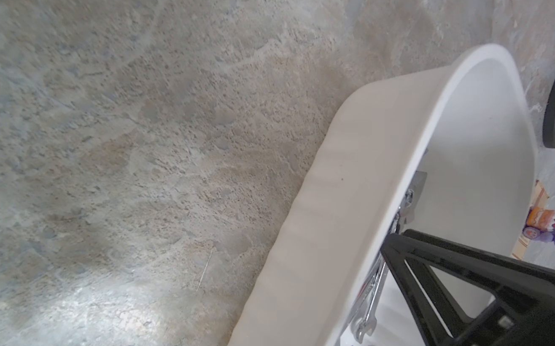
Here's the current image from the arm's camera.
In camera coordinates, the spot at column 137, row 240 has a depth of 11.9 centimetres.
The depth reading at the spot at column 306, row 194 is 16.0 centimetres.
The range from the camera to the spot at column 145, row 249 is 12.1 centimetres.
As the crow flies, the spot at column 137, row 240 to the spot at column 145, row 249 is 0.6 centimetres.
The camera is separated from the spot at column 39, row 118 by 9.3 centimetres.
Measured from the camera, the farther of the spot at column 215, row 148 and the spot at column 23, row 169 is the spot at column 215, row 148.
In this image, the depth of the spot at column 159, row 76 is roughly 11.4 centimetres.
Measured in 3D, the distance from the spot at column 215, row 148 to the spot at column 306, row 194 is 5.7 centimetres.
